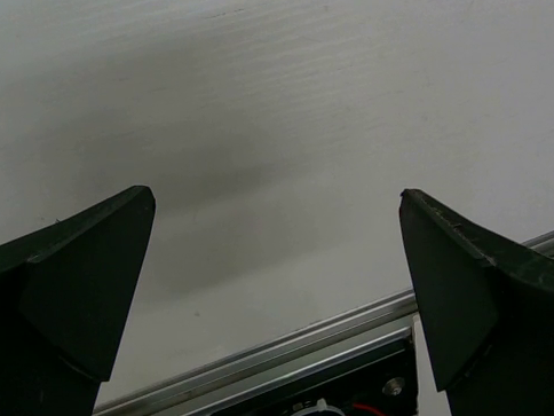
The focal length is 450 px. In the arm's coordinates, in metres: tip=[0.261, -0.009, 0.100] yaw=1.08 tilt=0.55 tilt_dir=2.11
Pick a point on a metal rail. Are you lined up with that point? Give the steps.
Metal rail: pixel (236, 377)
Where the gripper would land: (227, 110)
Gap right in the picture ≈ -0.005 m
Gap up in the picture ≈ -0.200 m
Picture right, in the arm's axes = (cos(yaw), sin(yaw)) = (cos(1.08), sin(1.08)) = (0.471, 0.882)
Picture up, in the arm's axes = (-sin(yaw), cos(yaw)) = (-0.882, 0.471)
Move = gap right * picture right + gap up * picture up = -0.005 * (0.471, 0.882) + (-0.200) * (-0.882, 0.471) = (0.174, -0.099) m
New position = tip + move = (0.261, -0.009) + (0.174, -0.099) = (0.435, -0.108) m
Length of the move = sqrt(0.174^2 + (-0.099)^2) = 0.200 m
Lined up (within 0.02 m)? 0.200 >= 0.02, so no
